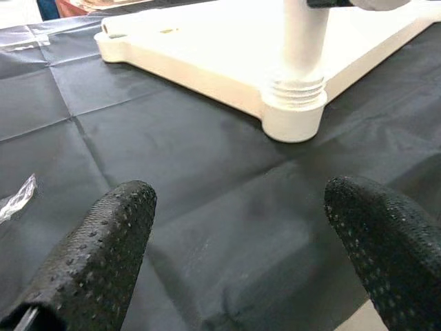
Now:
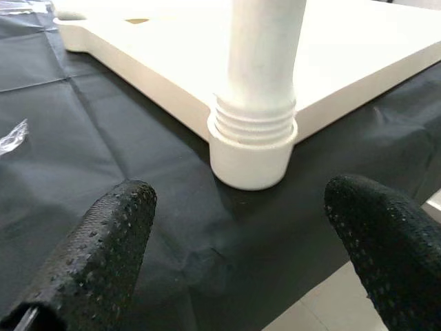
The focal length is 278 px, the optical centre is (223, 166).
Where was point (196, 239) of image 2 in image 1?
[209, 304]
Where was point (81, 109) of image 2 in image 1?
[87, 154]
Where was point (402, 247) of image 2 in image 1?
on the gripper
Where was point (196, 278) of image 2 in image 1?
out of view
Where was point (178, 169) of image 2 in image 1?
[187, 220]
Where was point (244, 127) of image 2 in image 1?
moved
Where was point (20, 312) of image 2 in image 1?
on the gripper
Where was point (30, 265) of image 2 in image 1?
out of view
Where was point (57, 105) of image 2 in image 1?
[64, 152]
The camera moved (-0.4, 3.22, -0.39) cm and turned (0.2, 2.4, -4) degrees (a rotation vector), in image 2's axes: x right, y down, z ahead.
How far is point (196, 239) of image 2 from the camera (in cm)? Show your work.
Match in image 1: (209, 304)
Lens distortion: small
With the camera's turn undone = (209, 304) rotated by (-0.2, -2.4, 4) degrees = (188, 304)
Parallax in y = 304 − 239 = 65 px
Pixels from centre = 304 − 166 = 138 px
Depth = (focal length × move down − pixels from centre × move ahead) ÷ parallax = (278 × 3.22 − 138 × (-0.39)) ÷ 65 = (895.16 − (-53.82)) ÷ 65 = 948.98 ÷ 65 = 14.6 cm
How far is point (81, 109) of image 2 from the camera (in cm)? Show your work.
Match in image 1: (87, 154)
Lens distortion: small
With the camera's turn undone = (87, 154) rotated by (-0.2, -2.4, 4) degrees = (73, 145)
Parallax in y = 145 − 109 = 36 px
Pixels from centre = 145 − 166 = -21 px
Depth = (focal length × move down − pixels from centre × move ahead) ÷ parallax = (278 × 3.22 − (-21) × (-0.39)) ÷ 36 = (895.16 − 8.19) ÷ 36 = 886.97 ÷ 36 = 24.6 cm
